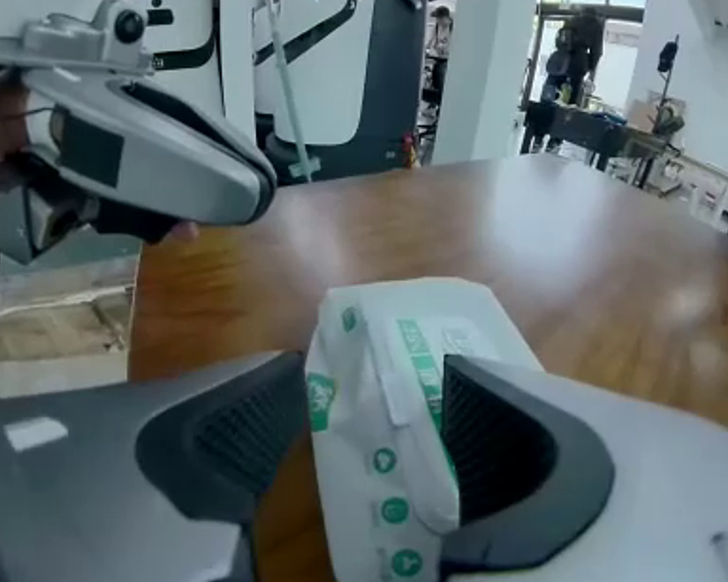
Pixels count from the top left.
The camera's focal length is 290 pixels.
**For the log: distance between the surface at (493, 241) and the surface at (565, 198)? Tell me briefly.**
approx 26.5 centimeters

**The surface at (493, 241) is how far from the camera? Tell me briefly.**
About 31.1 centimeters from the camera.

**So how far is the surface at (309, 0) from the surface at (205, 281)? Tell me briefly.**
Approximately 121.9 centimeters.

**Could you estimate how far the surface at (309, 0) is from the camera? Tell me briefly.**
Looks like 74.3 centimeters.

**Is the surface at (205, 281) more remote from the camera than the surface at (565, 198)? Yes or no?**
no

